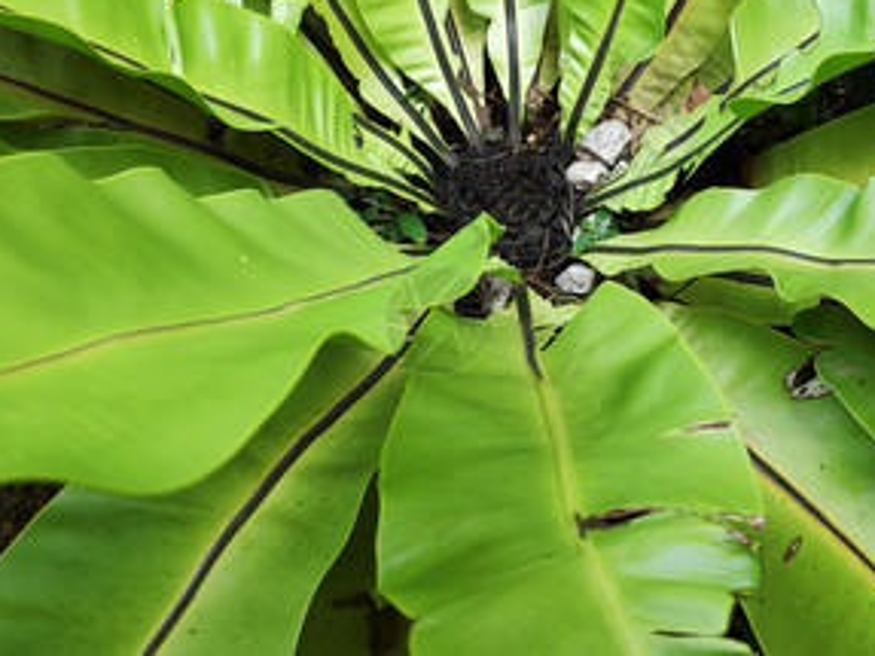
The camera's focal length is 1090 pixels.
the plant debris real width (centimeters): 11.0
the plant debris distance from viewpoint (centimeters): 85.8
